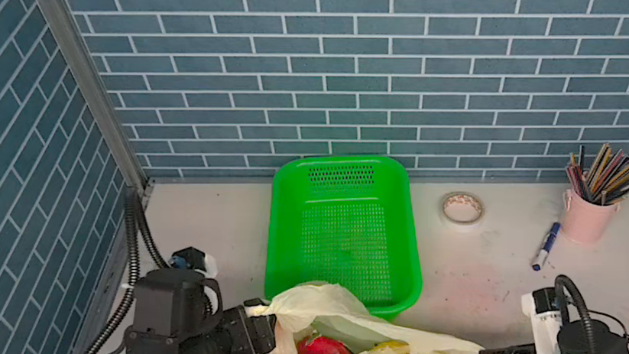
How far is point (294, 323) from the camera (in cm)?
75.6
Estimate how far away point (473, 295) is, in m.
1.041
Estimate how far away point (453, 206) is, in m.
1.189
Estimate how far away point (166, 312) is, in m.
0.534
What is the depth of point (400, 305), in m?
0.924
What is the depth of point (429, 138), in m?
1.185
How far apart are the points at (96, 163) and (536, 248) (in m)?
0.888
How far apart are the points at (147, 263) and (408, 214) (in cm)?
51.8
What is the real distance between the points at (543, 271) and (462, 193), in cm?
24.1
